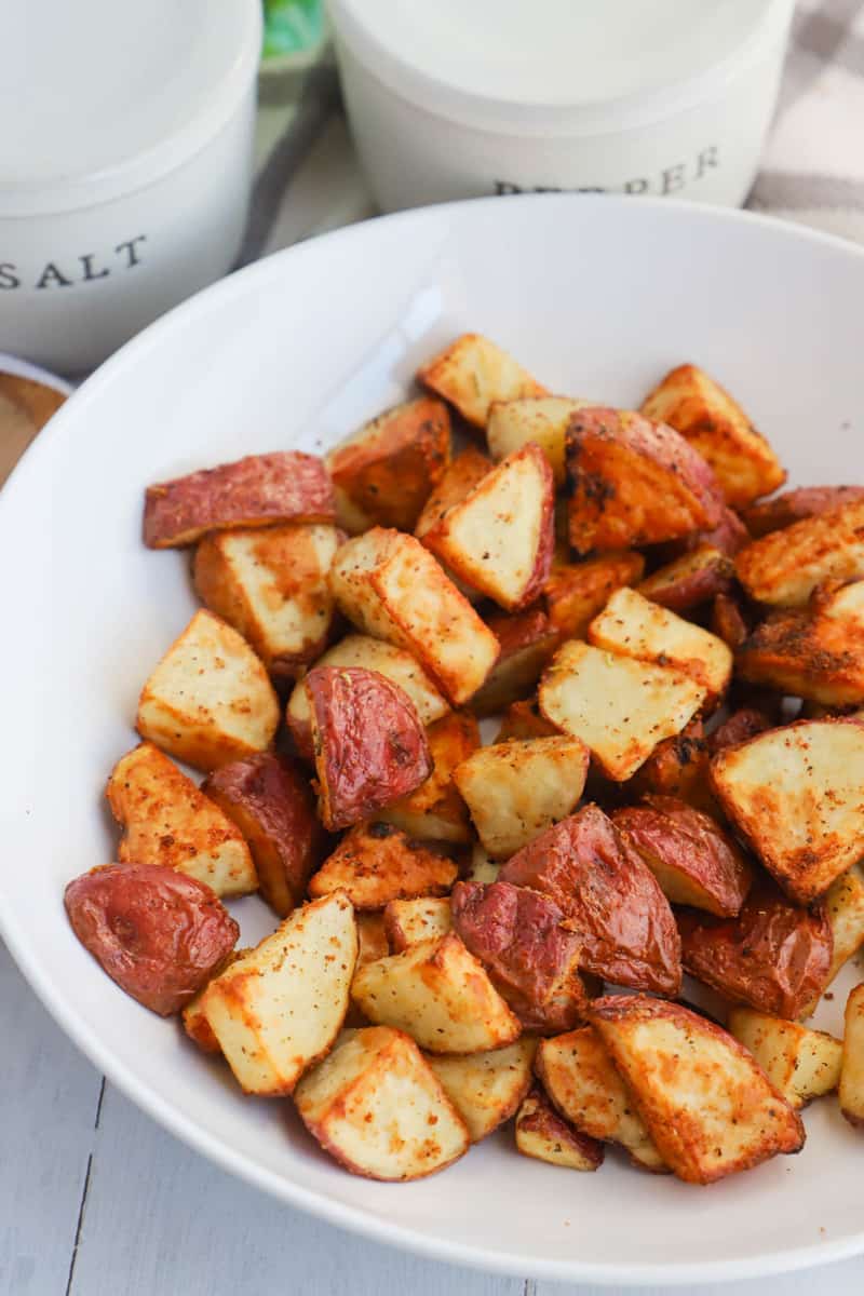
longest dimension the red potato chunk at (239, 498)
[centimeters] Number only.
3.8
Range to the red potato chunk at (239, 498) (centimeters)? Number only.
44.5
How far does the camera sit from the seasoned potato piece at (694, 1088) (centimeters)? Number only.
37.8
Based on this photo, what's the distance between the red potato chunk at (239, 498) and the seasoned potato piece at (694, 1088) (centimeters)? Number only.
14.9
